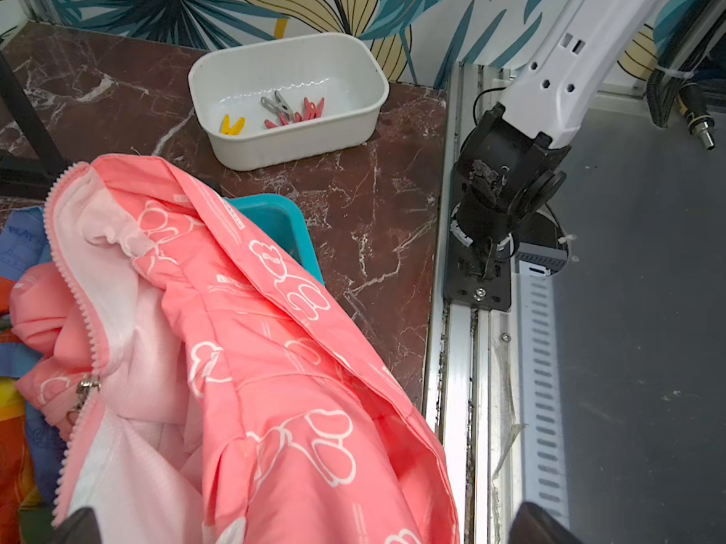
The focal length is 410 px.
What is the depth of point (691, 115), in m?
0.577
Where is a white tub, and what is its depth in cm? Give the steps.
Pixel: (291, 152)
Edge pixels: (278, 38), (305, 157)
Span in the image = √((305 - 278)² + (157 - 38)²) = 122 px
True span ≈ 17.4 cm
Depth = focal length · true span / span in the image = 410 · 17.4 / 122 = 58.5 cm
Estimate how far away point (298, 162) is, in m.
0.555
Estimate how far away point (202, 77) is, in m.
0.552
